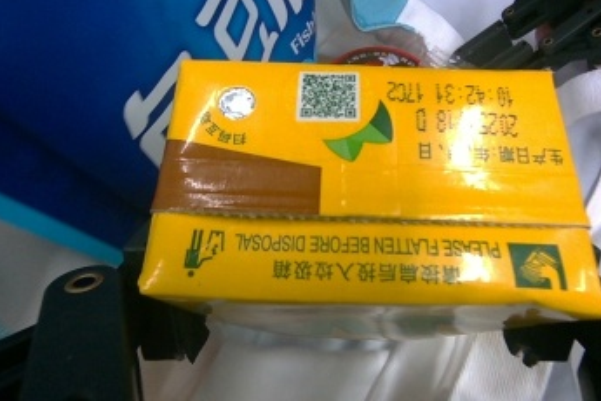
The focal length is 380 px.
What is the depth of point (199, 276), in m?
0.064
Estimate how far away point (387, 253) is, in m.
0.064
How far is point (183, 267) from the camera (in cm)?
6.4
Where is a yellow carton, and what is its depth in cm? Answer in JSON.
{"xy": [370, 213], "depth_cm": 6.6}
